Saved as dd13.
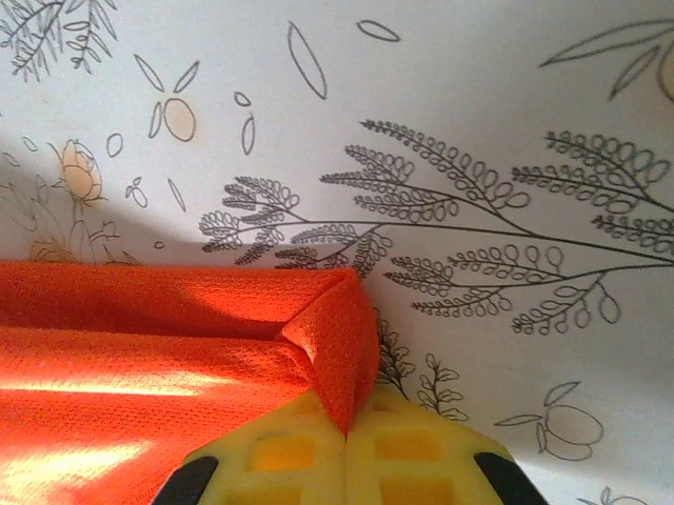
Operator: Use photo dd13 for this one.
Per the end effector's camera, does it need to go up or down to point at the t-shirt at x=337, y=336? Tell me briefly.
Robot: The gripper should go up.
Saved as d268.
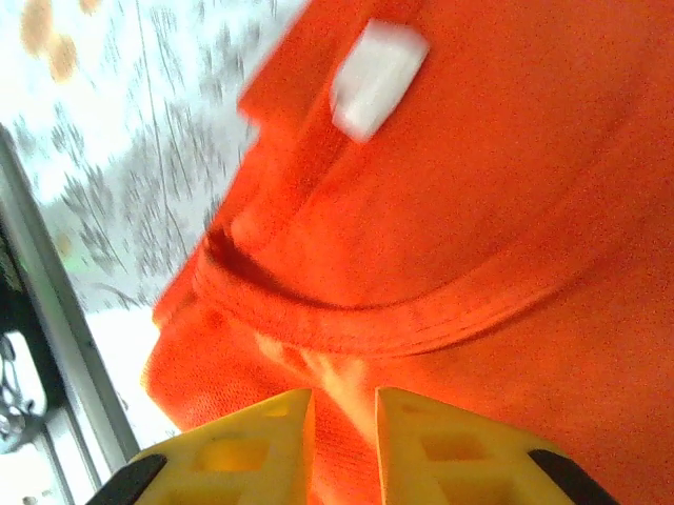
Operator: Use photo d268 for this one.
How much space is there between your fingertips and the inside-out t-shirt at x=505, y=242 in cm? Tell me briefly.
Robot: About 5.7 centimeters.
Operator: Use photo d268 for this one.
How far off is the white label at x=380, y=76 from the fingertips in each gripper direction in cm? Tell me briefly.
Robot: Estimate: 1.0 centimeters to the right, 6.8 centimeters up and 4.7 centimeters forward.
